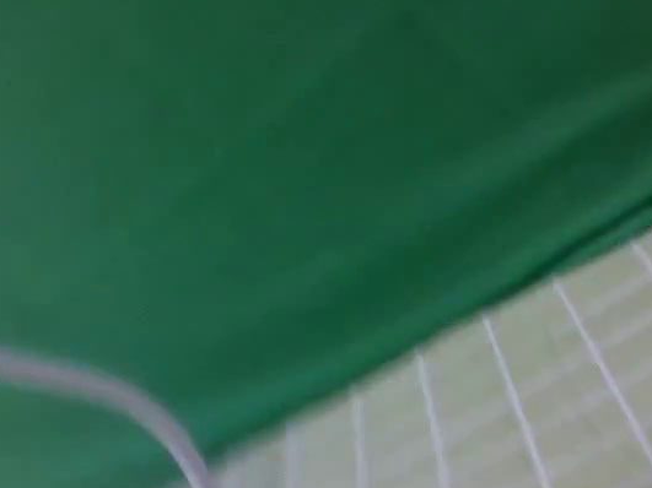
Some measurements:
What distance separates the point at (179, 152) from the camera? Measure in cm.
62 centimeters.
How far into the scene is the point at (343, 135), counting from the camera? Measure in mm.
625 millimeters.
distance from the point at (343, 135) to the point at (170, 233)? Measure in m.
0.11 meters.
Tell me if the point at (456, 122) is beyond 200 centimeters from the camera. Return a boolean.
False
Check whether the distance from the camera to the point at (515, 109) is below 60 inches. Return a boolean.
True
